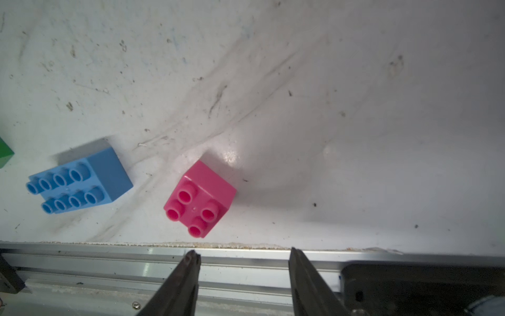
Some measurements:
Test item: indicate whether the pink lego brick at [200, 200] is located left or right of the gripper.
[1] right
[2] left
2
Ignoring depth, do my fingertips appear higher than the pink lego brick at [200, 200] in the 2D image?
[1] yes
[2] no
2
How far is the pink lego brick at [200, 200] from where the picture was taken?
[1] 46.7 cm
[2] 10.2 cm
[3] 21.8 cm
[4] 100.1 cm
2
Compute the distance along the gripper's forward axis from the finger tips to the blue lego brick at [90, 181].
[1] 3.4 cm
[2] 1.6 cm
1
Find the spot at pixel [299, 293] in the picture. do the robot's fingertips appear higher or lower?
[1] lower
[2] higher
2
